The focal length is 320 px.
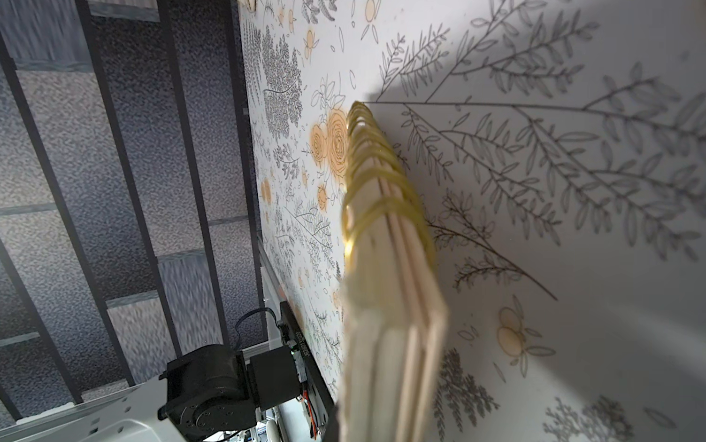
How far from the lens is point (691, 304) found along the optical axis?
0.06m

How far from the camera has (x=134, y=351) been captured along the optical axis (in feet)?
2.08

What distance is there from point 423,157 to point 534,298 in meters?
0.07

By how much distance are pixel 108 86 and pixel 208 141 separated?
0.461 ft

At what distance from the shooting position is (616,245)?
7.2cm

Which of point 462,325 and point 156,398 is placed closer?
point 462,325

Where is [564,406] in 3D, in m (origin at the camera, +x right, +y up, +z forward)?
(0.063, -0.051, 0.088)

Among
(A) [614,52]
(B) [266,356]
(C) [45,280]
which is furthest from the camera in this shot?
(C) [45,280]

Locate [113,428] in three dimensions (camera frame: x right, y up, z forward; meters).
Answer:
(-0.228, -0.185, 0.306)

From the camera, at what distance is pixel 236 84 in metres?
0.55

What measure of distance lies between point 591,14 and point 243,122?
0.57m

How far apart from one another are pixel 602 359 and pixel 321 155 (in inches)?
8.04

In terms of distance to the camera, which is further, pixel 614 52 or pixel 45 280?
pixel 45 280

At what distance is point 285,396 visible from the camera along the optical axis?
0.38 metres

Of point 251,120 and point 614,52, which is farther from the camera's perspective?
point 251,120

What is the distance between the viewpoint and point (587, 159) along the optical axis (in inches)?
2.98

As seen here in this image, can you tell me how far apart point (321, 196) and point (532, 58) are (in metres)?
0.19

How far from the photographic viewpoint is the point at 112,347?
0.61 meters

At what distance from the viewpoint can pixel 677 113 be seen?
0.198 feet

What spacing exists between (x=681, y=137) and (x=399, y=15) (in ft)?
0.36

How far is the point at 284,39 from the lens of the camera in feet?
0.92

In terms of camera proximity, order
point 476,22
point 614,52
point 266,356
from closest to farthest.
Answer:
point 614,52 < point 476,22 < point 266,356

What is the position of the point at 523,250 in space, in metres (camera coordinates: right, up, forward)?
(0.053, -0.009, 0.094)
